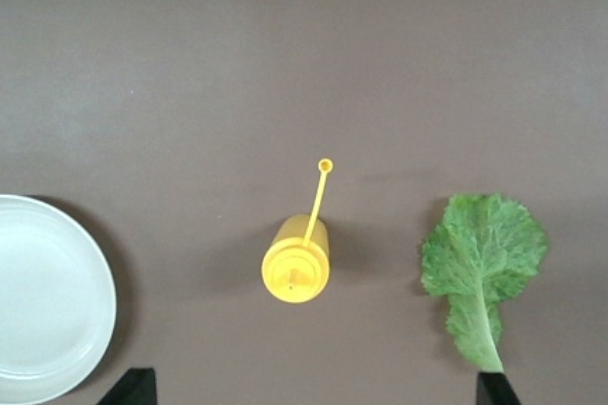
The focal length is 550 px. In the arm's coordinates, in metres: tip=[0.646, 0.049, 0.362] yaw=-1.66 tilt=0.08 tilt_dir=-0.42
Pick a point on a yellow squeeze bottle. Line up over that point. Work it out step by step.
Yellow squeeze bottle: pixel (295, 261)
Spot straight below the gripper: (334, 231)
Error right in the picture ≈ -0.025 m
Error up in the picture ≈ -0.001 m
Picture right, in the arm's axes = (cos(yaw), sin(yaw)) = (cos(-1.66), sin(-1.66)) = (-0.089, -0.996)
Picture up, in the arm's axes = (-sin(yaw), cos(yaw)) = (0.996, -0.089)
Move = error right × picture right + error up × picture up = -0.025 × (-0.089, -0.996) + (-0.001) × (0.996, -0.089) = (0.001, 0.025) m
Goal = tip + move = (0.646, 0.049) + (0.001, 0.025) = (0.647, 0.074) m
Distance to move = √(0.001² + 0.025²) = 0.025 m
Lined up before moving (within 0.02 m)? 0.025 ≥ 0.02, so no
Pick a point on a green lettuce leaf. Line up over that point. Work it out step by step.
Green lettuce leaf: pixel (487, 247)
Spot straight below the gripper: (334, 231)
Error right in the picture ≈ 0.144 m
Error up in the picture ≈ -0.016 m
Picture right, in the arm's axes = (cos(yaw), sin(yaw)) = (cos(-1.66), sin(-1.66)) = (-0.089, -0.996)
Picture up, in the arm's axes = (-sin(yaw), cos(yaw)) = (0.996, -0.089)
Move = error right × picture right + error up × picture up = 0.144 × (-0.089, -0.996) + (-0.016) × (0.996, -0.089) = (-0.029, -0.142) m
Goal = tip + move = (0.646, 0.049) + (-0.029, -0.142) = (0.617, -0.093) m
Distance to move = √((-0.029)² + (-0.142)²) = 0.145 m
Lined up before moving (within 0.02 m)? 0.145 ≥ 0.02, so no
